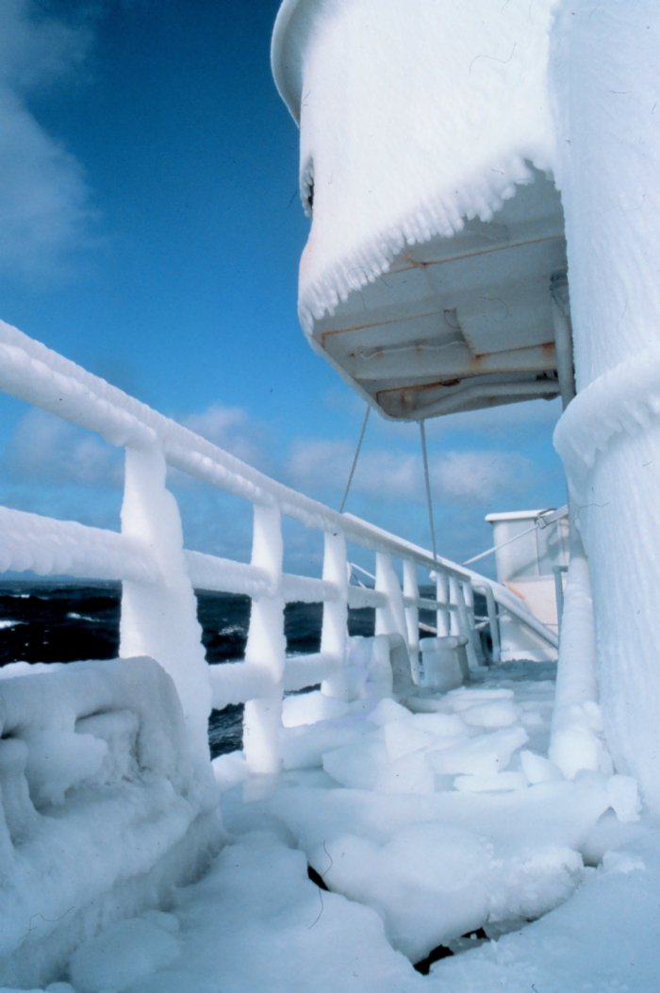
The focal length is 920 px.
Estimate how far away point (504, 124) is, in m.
3.669
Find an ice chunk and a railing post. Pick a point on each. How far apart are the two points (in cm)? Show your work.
Ice chunk: at (479, 753), depth ~ 290.0 cm
Railing post: at (164, 597), depth ~ 266.1 cm
Offset in the image plane ~ 108.9 cm
Depth offset = 290.0 - 266.1 = 23.9 cm
Distance = sqrt(offset in the image plane**2 + depth offset**2) = sqrt(108.9**2 + 23.9**2) = 111.5 cm
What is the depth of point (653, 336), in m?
2.613
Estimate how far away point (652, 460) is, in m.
2.566
